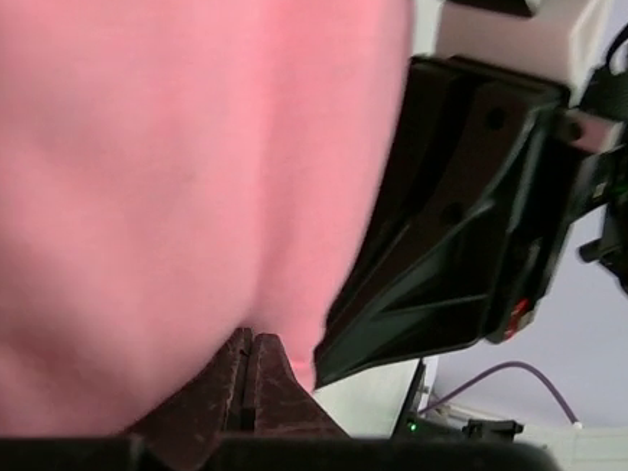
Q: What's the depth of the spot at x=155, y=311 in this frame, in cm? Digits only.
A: 11.0
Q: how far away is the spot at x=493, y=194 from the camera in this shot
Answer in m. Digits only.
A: 0.202
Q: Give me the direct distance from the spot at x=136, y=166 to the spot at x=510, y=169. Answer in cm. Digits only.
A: 13.9
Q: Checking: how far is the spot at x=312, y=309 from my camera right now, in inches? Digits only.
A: 6.8
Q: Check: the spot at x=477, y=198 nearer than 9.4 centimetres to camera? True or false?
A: False.
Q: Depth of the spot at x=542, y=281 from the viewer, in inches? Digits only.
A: 8.8
